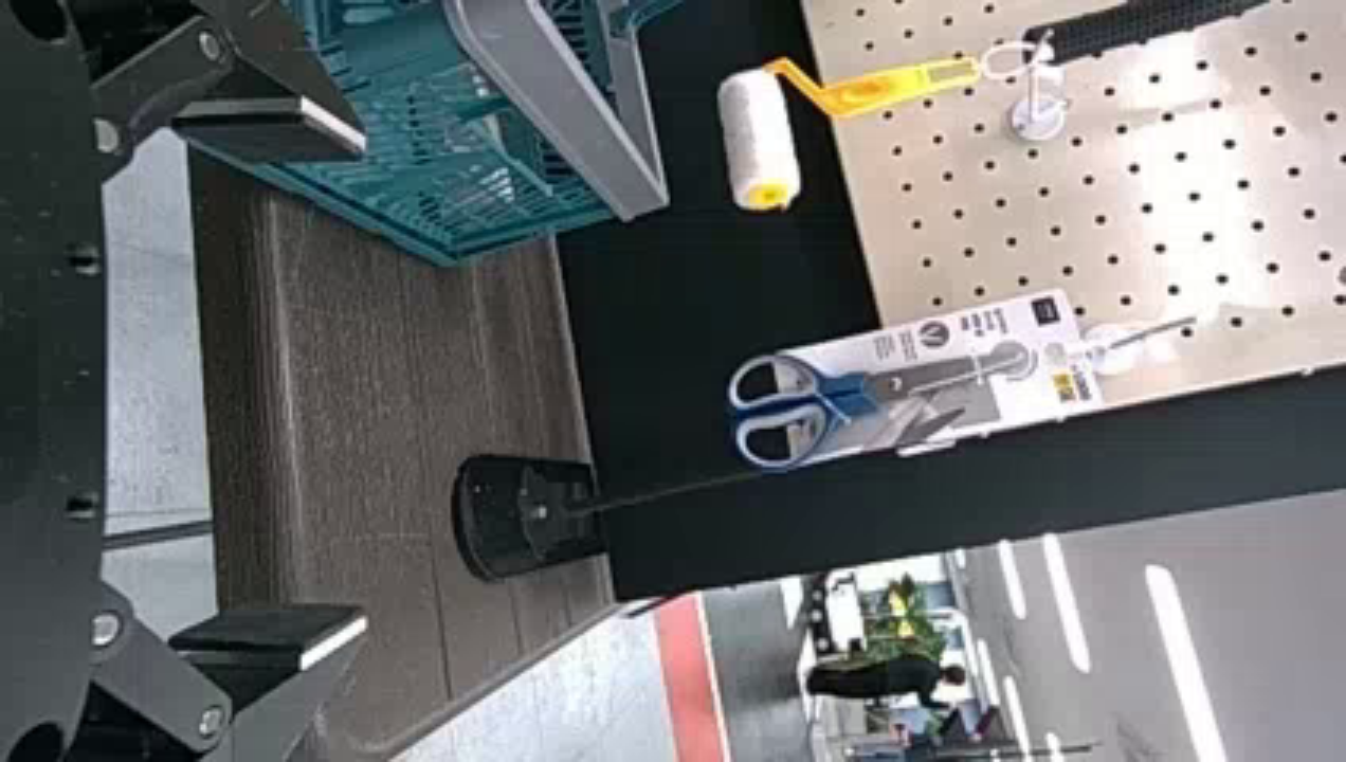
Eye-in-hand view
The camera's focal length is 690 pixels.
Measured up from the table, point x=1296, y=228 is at 531 millimetres.
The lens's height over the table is 238 millimetres.
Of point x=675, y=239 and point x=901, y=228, point x=901, y=228 is higher.
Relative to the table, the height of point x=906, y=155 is 312 millimetres.
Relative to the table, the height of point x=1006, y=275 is 358 millimetres.
